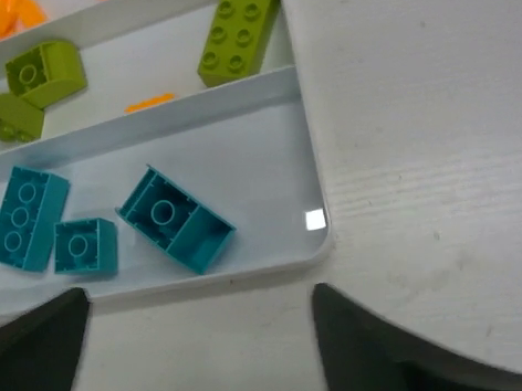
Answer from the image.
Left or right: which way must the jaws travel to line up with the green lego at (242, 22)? right
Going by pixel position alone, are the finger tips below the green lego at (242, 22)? yes
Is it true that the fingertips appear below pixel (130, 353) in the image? no
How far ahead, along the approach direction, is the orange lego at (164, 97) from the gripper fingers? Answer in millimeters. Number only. 153
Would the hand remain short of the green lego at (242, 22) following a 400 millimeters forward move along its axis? no
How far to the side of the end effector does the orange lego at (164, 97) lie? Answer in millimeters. left by 24
